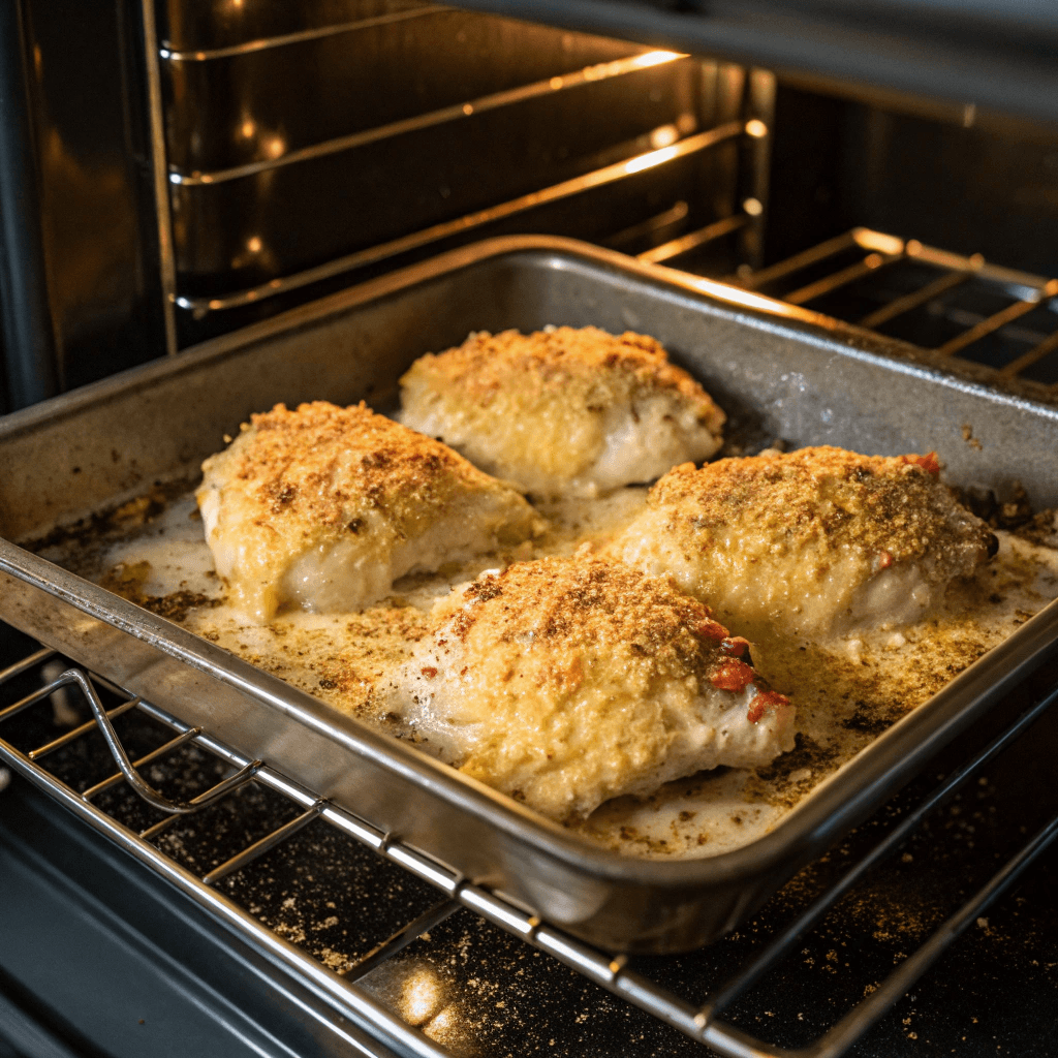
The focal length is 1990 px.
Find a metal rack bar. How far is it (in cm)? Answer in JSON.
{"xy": [468, 219], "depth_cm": 78.4}
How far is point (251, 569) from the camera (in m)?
0.63
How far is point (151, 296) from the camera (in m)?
0.70
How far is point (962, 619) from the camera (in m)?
0.64
